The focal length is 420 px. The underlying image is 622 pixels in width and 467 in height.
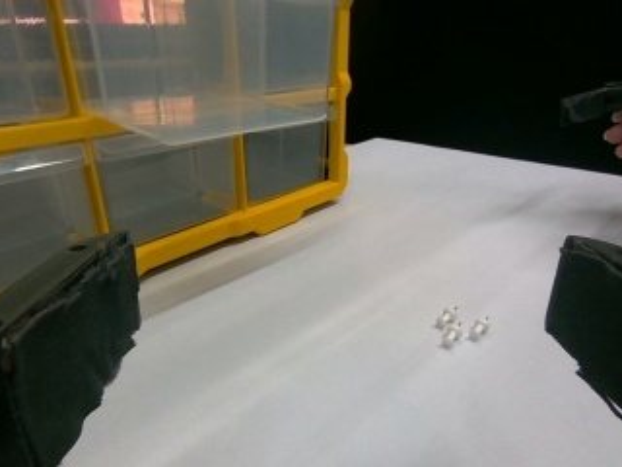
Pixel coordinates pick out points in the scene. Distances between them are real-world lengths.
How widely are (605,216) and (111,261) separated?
48.1 cm

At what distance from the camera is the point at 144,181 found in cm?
29.9

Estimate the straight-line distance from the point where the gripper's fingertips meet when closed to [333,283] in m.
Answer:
0.200

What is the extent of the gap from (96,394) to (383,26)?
866 mm

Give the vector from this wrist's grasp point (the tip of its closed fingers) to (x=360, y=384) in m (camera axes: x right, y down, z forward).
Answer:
(0.018, 0.070, 0.105)

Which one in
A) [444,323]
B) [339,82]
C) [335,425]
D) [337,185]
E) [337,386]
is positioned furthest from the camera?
[337,185]

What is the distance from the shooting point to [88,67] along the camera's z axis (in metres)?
0.232

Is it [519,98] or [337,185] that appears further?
[519,98]

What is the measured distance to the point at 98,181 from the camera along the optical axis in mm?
270

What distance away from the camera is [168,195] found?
0.316 metres

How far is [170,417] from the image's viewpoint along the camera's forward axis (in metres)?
0.198

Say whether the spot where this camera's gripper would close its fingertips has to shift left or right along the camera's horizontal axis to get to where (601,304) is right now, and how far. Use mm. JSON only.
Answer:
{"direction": "right", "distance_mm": 47}

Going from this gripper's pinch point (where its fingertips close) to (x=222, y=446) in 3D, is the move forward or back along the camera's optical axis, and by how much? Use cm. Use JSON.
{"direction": "forward", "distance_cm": 7.0}

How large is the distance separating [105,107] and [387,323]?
209 mm

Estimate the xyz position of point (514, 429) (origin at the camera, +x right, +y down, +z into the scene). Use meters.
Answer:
(0.093, 0.090, 0.194)

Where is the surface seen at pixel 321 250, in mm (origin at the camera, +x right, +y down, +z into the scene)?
(9, 14, 359)

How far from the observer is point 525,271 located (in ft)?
1.071

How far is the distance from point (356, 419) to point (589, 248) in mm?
146

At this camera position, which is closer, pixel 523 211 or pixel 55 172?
pixel 55 172

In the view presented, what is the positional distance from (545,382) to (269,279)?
0.185 meters

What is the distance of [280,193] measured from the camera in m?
0.405

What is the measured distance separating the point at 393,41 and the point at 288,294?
66.8cm

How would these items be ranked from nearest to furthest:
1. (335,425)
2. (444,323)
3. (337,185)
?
(335,425), (444,323), (337,185)

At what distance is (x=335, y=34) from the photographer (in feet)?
1.305

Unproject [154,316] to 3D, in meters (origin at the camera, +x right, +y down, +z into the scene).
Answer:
(-0.101, 0.053, 0.270)

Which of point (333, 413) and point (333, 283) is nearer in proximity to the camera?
point (333, 413)

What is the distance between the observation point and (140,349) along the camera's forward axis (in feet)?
0.792
